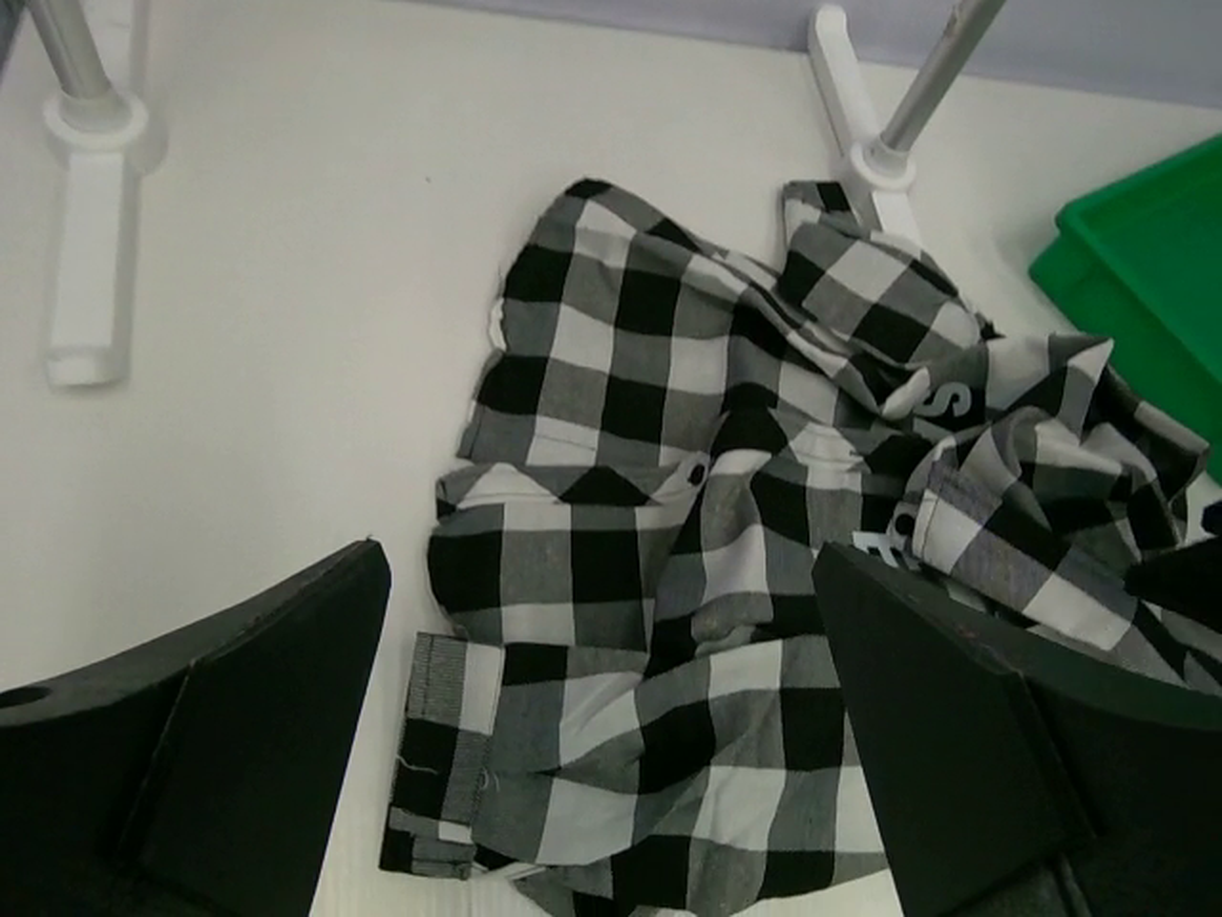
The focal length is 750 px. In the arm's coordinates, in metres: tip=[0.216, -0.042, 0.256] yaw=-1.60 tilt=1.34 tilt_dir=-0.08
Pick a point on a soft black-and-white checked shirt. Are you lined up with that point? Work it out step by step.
Soft black-and-white checked shirt: at (625, 744)
Going straight down, the gripper lands at: (511, 718)
Offset right in the picture: about 0.052 m
Offset up in the picture: about -0.010 m
Picture right, in the arm's axes = (cos(yaw), sin(yaw)) = (cos(-1.60), sin(-1.60)) = (-0.029, -1.000)
Picture up, in the arm's axes = (-sin(yaw), cos(yaw)) = (1.000, -0.029)
Move = offset right * picture right + offset up * picture up = 0.052 * (-0.029, -1.000) + (-0.010) * (1.000, -0.029) = (-0.012, -0.052) m
New position = tip + move = (0.216, -0.042) + (-0.012, -0.052) = (0.204, -0.094) m
Distance to move = sqrt((-0.012)^2 + (-0.052)^2) = 0.053 m
Lined up (within 0.02 m)? 0.053 >= 0.02, so no
